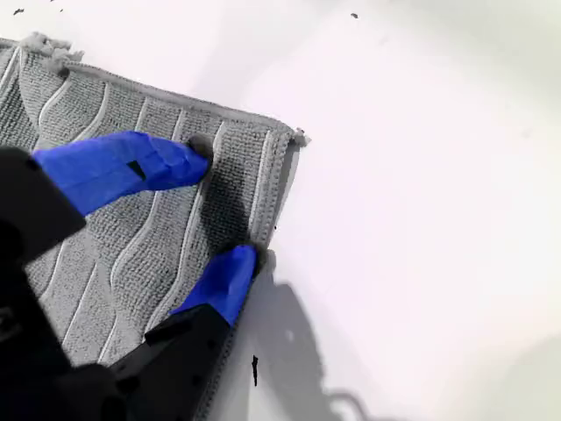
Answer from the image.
camera-to-surface at (180, 194) distance (cm): 14
direct distance the surface at (289, 159)–the surface at (180, 194) (cm): 4
the surface at (289, 159) distance from lens (cm): 13
